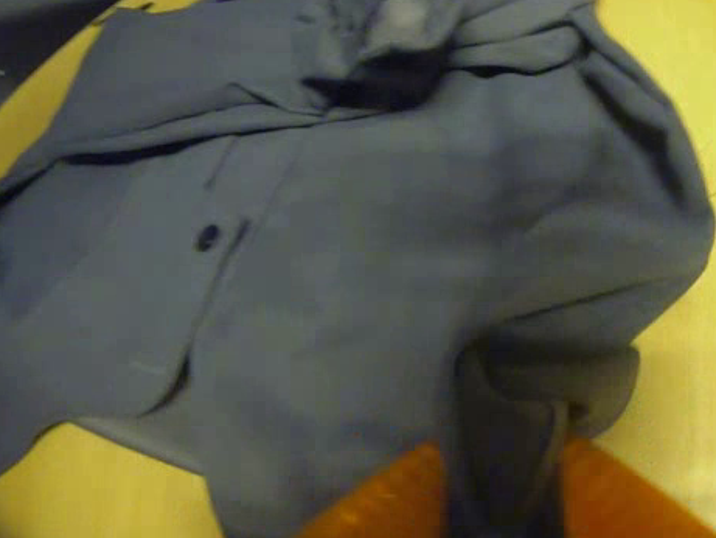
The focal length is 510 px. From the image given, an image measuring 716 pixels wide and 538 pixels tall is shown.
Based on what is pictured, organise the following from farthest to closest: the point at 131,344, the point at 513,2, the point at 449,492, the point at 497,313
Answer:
1. the point at 513,2
2. the point at 131,344
3. the point at 497,313
4. the point at 449,492

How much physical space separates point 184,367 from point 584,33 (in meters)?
0.268

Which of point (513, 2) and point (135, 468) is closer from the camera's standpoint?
point (135, 468)

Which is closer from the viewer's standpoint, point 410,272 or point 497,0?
point 410,272

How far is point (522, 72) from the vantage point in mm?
233

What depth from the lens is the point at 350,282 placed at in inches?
7.46

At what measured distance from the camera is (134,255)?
24.1 cm

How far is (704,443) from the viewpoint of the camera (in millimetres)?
117

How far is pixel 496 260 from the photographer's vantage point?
17.1cm

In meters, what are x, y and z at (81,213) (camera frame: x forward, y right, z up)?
(0.283, -0.181, 0.034)

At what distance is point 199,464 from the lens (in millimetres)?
165

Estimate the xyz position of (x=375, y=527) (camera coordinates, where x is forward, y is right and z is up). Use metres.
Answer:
(0.098, 0.000, -0.065)

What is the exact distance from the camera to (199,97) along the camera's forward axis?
0.939 feet

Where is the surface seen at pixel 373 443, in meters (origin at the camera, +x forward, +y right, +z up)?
(0.151, 0.002, -0.063)

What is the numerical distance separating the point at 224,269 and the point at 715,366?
0.195 m

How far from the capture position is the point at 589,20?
8.65 inches

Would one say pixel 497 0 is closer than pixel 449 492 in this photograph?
No

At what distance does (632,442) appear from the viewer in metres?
0.127

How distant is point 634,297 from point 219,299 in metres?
0.159

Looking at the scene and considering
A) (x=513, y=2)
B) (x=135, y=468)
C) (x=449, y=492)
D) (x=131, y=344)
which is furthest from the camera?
(x=513, y=2)

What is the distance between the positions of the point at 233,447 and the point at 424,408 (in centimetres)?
7.1

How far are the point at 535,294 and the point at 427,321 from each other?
0.124 ft

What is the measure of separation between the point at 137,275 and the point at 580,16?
281mm
